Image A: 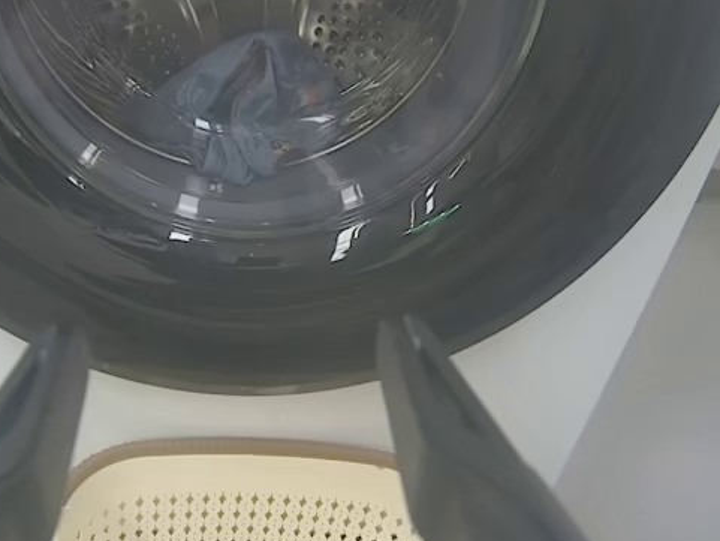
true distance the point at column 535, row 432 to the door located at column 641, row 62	30.6 cm.
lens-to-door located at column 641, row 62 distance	38.3 cm.
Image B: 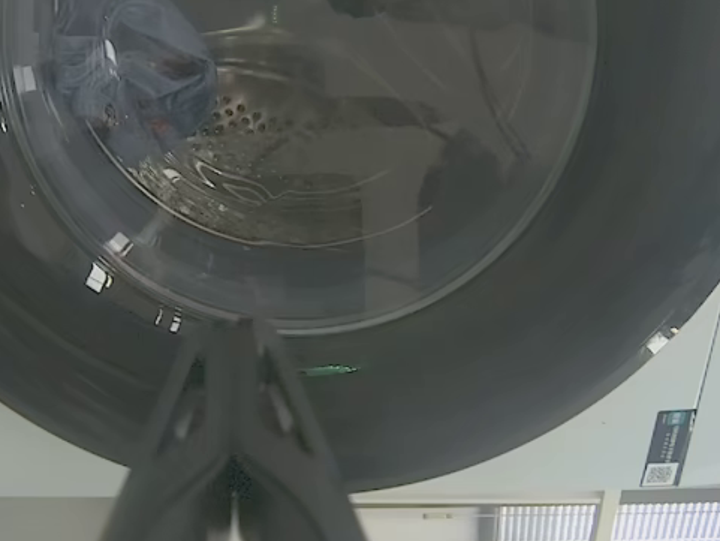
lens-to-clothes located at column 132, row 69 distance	37.5 cm.
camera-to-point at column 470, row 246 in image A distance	43.4 cm.
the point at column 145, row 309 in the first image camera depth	42.0 cm.
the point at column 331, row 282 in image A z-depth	43.8 cm.
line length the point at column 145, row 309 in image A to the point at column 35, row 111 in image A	13.1 cm.
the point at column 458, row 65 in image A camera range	41.7 cm.
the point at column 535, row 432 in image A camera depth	58.7 cm.
